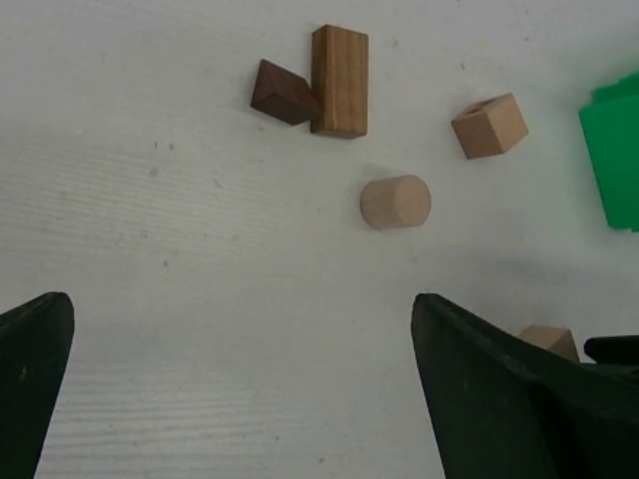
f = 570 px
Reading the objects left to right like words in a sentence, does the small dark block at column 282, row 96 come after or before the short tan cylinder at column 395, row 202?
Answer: before
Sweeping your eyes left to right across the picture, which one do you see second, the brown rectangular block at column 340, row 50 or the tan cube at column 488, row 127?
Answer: the tan cube
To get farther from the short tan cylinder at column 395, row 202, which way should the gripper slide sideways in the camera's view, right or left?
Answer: left
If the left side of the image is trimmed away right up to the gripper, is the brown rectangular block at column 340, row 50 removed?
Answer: no
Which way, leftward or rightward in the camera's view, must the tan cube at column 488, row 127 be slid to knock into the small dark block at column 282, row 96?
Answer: leftward
